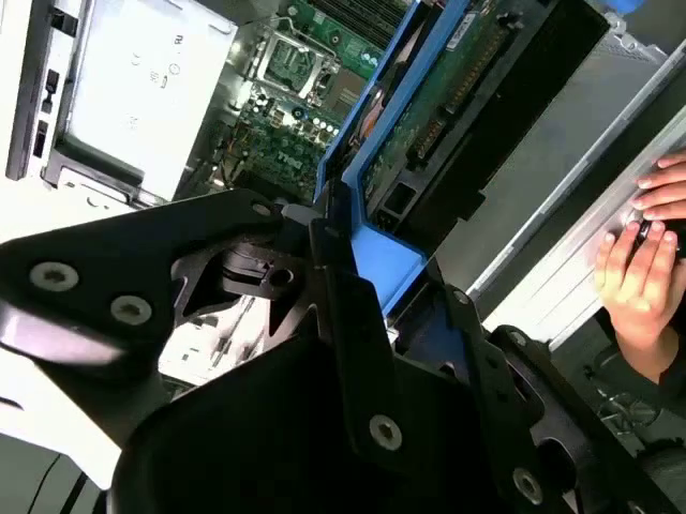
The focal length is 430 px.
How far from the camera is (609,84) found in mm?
334

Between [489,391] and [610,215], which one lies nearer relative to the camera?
[489,391]

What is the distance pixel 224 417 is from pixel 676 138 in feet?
1.861

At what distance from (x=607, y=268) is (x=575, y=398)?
489 mm

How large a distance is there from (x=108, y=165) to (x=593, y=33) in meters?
0.294

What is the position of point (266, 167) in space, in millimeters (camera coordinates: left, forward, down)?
(79, 446, -92)

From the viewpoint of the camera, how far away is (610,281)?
1.695ft

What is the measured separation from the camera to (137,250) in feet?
0.256

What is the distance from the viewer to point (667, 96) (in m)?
0.264

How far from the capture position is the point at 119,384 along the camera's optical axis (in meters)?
0.066

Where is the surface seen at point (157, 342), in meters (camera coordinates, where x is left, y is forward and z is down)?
(0.029, 0.065, 0.014)

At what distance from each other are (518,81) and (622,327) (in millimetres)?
587

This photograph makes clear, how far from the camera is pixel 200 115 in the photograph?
27.9 cm

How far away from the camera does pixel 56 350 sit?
0.205 feet

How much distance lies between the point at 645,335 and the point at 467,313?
0.573m

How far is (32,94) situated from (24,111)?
1.2cm

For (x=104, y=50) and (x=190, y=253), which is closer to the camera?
(x=190, y=253)

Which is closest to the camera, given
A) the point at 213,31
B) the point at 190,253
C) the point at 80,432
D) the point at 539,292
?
the point at 80,432

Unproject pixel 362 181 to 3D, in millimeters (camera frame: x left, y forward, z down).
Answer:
(-8, 154, -27)

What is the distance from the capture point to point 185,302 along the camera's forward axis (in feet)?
0.307

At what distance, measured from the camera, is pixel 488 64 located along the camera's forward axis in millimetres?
113

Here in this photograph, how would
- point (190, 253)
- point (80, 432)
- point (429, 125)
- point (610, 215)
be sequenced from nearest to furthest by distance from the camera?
point (80, 432) < point (190, 253) < point (429, 125) < point (610, 215)

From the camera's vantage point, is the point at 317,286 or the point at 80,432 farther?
the point at 317,286
